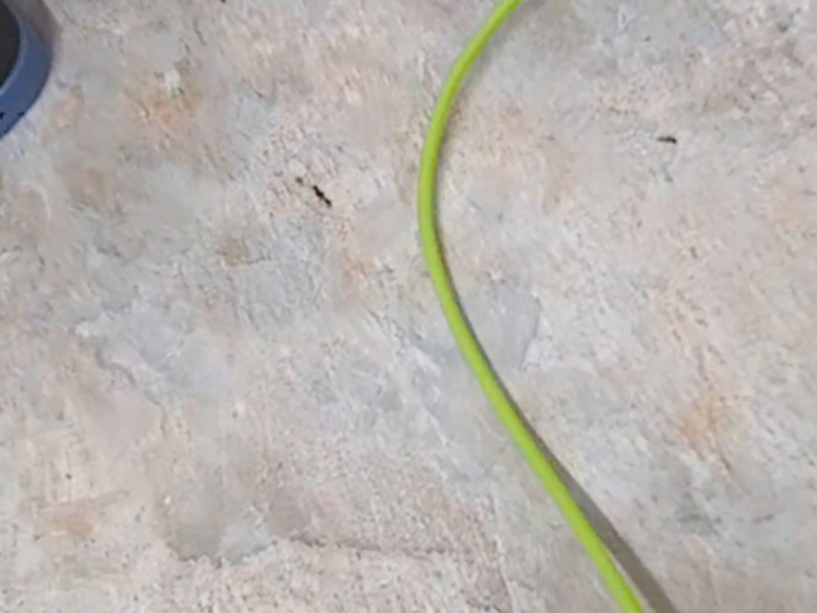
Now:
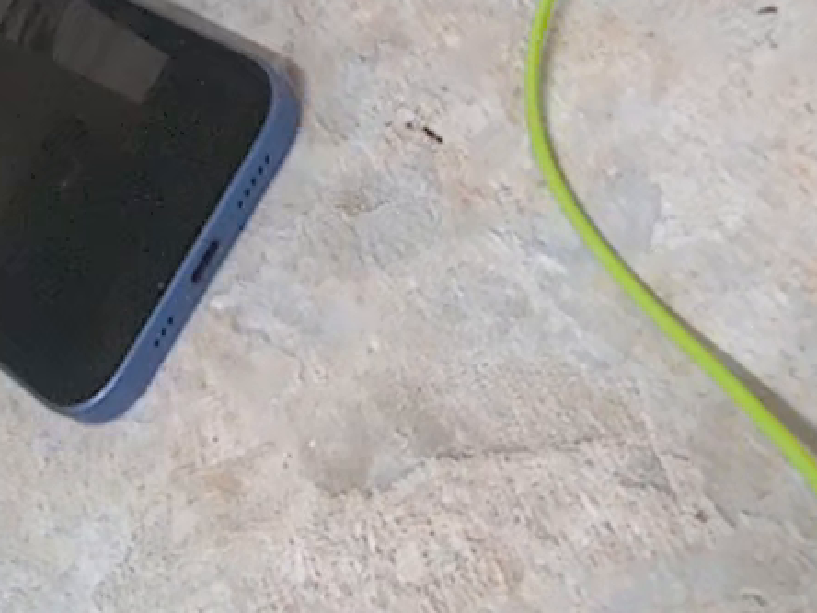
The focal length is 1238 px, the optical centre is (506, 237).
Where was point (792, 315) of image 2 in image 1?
[649, 463]
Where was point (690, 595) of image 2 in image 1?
out of view
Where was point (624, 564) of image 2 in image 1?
out of view
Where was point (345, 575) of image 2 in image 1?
out of view
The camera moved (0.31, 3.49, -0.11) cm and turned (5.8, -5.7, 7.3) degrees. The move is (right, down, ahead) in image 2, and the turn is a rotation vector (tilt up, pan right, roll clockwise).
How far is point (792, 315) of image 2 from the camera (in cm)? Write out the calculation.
In image 1: (649, 463)
Lens distortion: small, but non-square pixels can throw off triangulation
Estimated depth: about 17.7 cm
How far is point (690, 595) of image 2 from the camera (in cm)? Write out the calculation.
In image 1: out of view, so can't triangulate
Estimated depth: about 16.8 cm
